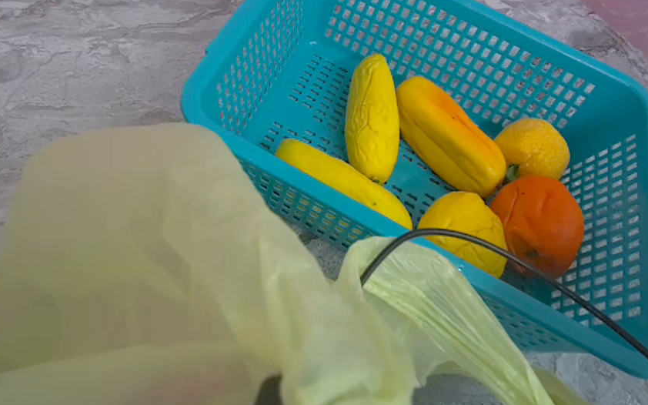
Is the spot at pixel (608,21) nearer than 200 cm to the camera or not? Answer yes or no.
Yes.
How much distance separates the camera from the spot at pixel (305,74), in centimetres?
Approximately 51.5 cm.
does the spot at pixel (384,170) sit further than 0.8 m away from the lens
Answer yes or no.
No.
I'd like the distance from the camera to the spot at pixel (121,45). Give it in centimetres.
Maybe 47.3 cm.
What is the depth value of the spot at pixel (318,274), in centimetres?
It's roughly 11.7 cm from the lens.
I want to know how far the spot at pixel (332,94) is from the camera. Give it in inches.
Approximately 20.1 in.
